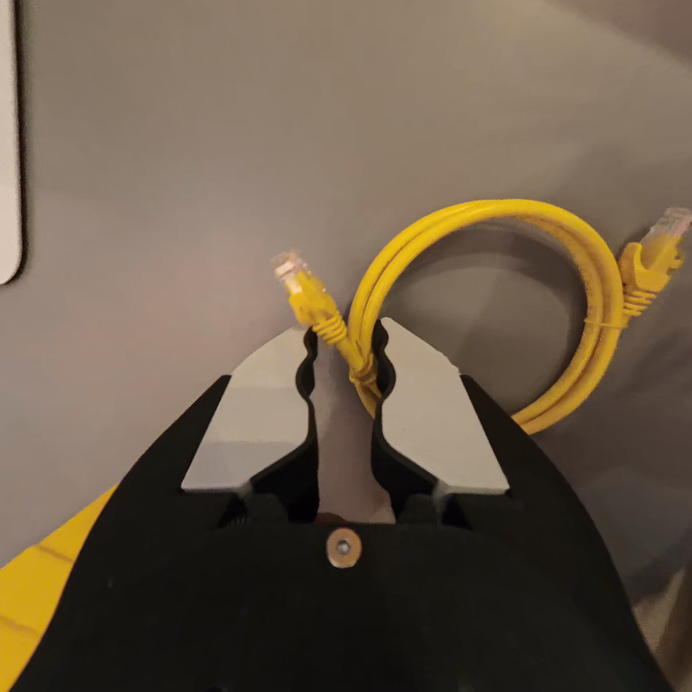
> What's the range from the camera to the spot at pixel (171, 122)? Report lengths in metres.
0.126 meters
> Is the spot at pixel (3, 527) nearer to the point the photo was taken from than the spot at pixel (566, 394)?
no
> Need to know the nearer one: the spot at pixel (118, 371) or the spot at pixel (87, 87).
the spot at pixel (87, 87)
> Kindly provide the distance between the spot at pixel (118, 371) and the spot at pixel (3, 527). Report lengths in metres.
0.196 meters
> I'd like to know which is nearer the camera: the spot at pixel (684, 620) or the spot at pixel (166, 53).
the spot at pixel (166, 53)
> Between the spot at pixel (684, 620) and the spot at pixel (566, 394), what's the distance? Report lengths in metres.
0.224 meters
